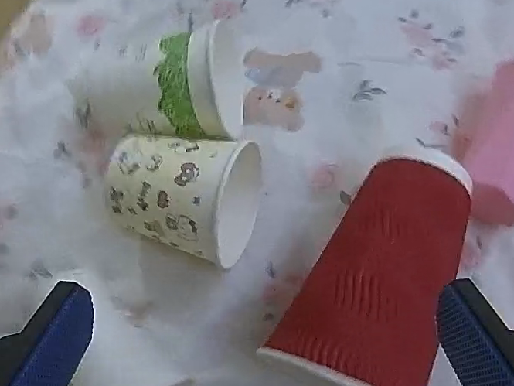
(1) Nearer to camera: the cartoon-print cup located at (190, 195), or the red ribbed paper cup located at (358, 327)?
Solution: Closer: the red ribbed paper cup
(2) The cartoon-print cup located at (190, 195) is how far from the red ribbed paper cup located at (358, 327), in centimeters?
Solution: They're about 10.0 centimetres apart.
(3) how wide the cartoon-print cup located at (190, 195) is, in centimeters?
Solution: roughly 5.7 centimetres
